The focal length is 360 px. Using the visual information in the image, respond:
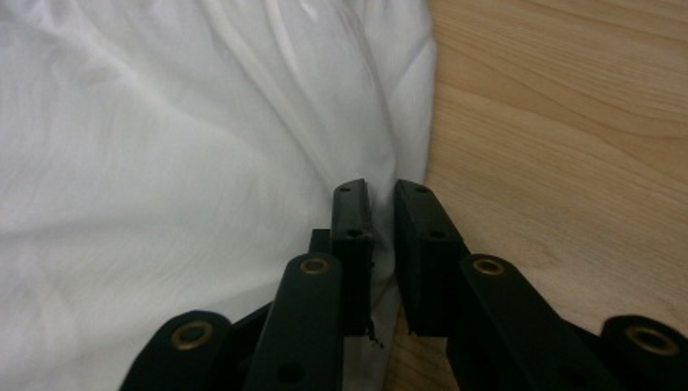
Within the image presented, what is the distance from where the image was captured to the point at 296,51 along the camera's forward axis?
13.8 cm

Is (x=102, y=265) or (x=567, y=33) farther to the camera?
(x=567, y=33)

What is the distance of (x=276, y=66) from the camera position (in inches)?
5.34

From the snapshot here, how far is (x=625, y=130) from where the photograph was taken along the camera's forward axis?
0.127m

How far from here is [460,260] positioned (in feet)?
0.230

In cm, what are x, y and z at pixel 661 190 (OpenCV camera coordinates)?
(10.5, -0.2, 11.7)

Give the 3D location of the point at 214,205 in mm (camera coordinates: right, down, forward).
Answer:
(-39, 3, 108)

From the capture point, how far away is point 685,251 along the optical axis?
10.8 cm

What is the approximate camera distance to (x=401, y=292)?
0.087m

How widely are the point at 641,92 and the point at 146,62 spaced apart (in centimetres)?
20.1

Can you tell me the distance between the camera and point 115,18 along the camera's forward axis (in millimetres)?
171

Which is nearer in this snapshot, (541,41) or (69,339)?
(69,339)

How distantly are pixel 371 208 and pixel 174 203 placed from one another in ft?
0.205

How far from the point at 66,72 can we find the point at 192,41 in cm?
6.2

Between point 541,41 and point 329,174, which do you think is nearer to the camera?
point 329,174

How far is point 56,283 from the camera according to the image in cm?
10.1

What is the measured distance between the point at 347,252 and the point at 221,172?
0.197 feet

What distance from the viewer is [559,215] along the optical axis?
0.377ft

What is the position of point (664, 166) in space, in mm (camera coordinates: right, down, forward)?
(109, -10, 120)

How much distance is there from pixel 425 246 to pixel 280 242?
4.5 centimetres

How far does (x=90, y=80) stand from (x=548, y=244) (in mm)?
193
